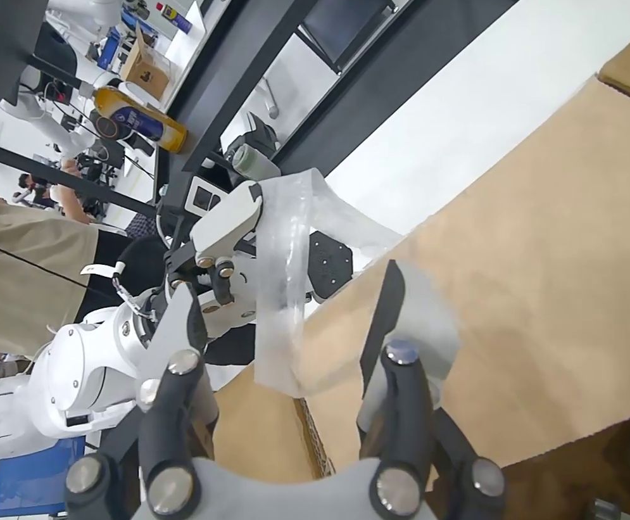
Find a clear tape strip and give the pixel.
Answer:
(283, 239)

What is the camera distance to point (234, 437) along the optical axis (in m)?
0.23

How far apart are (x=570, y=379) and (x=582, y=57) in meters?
0.33

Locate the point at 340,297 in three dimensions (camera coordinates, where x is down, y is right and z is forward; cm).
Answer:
(2.7, 1.7, 20.4)

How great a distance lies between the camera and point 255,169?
0.90 metres

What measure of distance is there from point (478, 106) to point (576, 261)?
29.0 centimetres

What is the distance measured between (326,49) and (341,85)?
30.69 inches

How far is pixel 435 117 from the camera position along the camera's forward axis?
1.264 ft

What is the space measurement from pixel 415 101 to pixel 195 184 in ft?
1.06

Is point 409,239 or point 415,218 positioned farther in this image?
point 415,218

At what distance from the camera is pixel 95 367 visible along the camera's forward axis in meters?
0.23

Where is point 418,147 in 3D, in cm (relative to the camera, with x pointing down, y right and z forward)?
(-13.7, 12.9, 39.0)

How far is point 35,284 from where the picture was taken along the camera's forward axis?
0.53 meters

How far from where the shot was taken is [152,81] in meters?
1.38

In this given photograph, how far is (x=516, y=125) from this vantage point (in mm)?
312

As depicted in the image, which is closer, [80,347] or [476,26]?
[80,347]

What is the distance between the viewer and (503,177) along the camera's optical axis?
155mm

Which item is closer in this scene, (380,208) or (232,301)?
(232,301)
